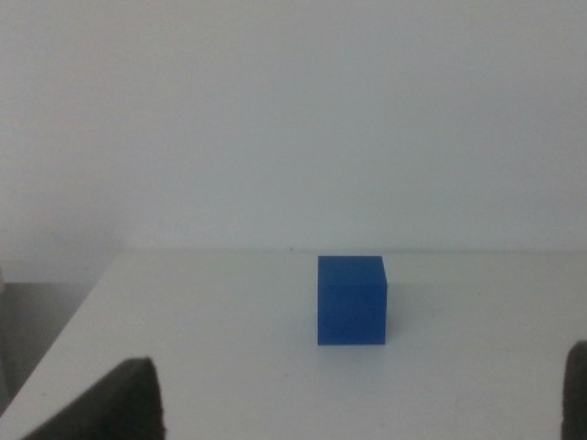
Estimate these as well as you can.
> Tell me the distance between the camera and the blue cube at 350,300. Answer in a sentence.
The blue cube at 350,300 appears at a camera distance of 474 mm.
> i need the depth for the point at 445,233
Answer in a sentence.
The distance between the lens and the point at 445,233 is 635 mm.
> Taking 300 mm as the threshold, is the point at 464,25 beyond it from the camera? Yes or no?
Yes
> Find the depth of the point at 190,259. Answer in a sentence.
The point at 190,259 appears at a camera distance of 654 mm.
> From where this photo was taken, how far away is the point at 36,300? Answer in a sentence.
In this image, the depth of the point at 36,300 is roughly 703 mm.
